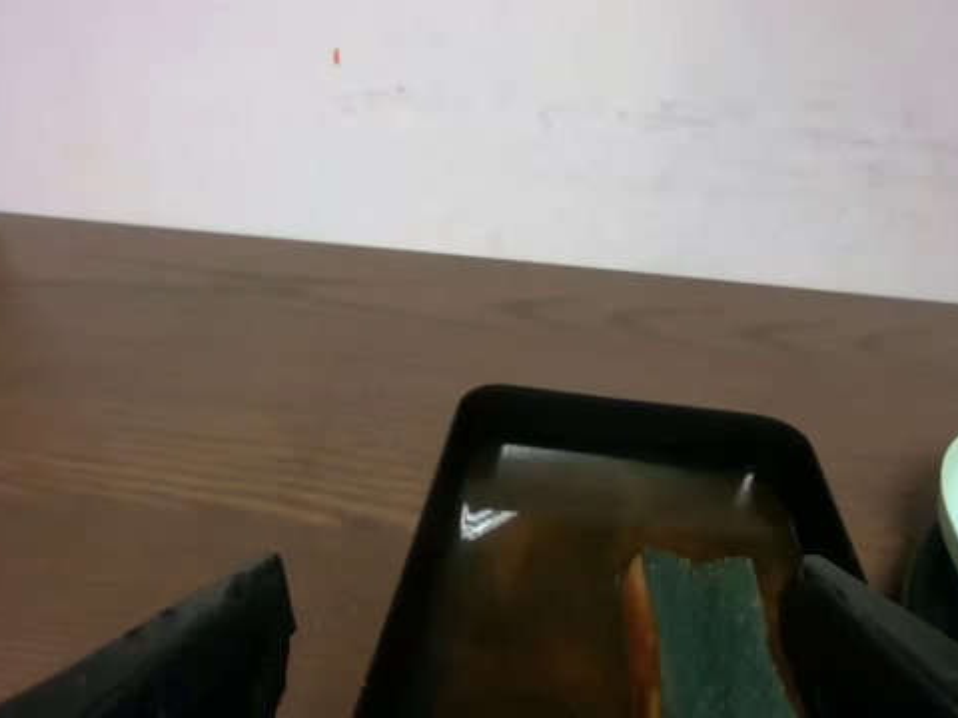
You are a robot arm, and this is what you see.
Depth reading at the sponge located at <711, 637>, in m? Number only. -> 0.242
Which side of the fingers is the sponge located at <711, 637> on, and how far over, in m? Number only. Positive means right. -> +0.065
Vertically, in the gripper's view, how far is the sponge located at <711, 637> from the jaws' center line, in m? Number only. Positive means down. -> +0.128
